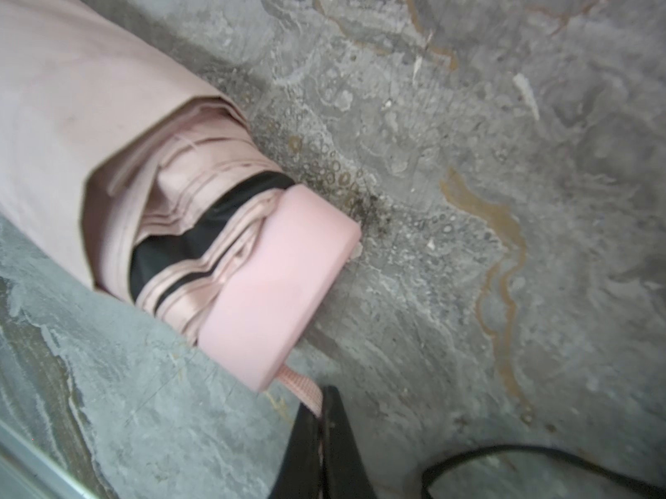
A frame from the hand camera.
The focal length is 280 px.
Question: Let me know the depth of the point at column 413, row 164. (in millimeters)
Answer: Roughly 91 mm from the viewpoint.

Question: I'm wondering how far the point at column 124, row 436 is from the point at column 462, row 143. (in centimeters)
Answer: Roughly 17.1 cm.

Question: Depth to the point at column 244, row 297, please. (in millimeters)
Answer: The camera is 67 mm from the point at column 244, row 297.

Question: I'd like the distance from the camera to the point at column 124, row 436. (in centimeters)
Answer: It's about 11.8 cm away.

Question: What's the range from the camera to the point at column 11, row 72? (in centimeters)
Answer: Depth: 6.8 cm.

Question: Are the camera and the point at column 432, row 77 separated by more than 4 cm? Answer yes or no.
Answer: Yes.

